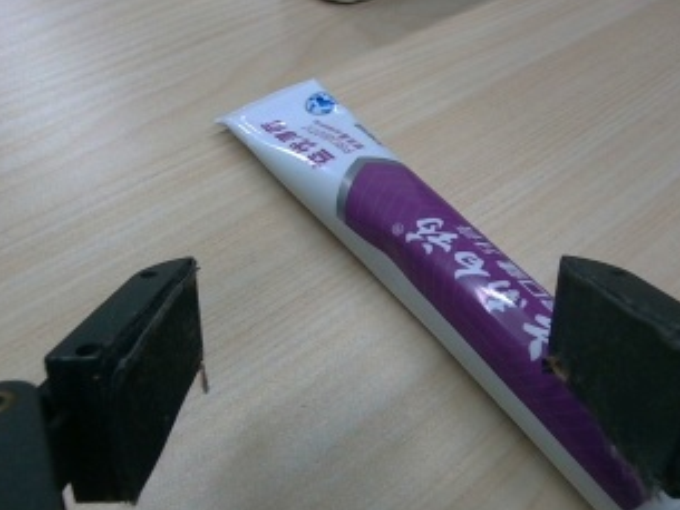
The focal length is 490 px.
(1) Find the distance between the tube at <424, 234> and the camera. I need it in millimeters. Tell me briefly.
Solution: The tube at <424, 234> sits 133 millimeters from the camera.
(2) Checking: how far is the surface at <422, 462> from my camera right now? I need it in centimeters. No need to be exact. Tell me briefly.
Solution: From where the picture was taken, the surface at <422, 462> is about 12 centimeters away.
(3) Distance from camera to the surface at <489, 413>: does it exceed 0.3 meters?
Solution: Nope.
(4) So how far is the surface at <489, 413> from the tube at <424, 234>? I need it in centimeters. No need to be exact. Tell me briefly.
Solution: Taking depth into account, the surface at <489, 413> and the tube at <424, 234> are 5 centimeters apart.
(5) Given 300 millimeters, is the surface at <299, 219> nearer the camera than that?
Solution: Yep.
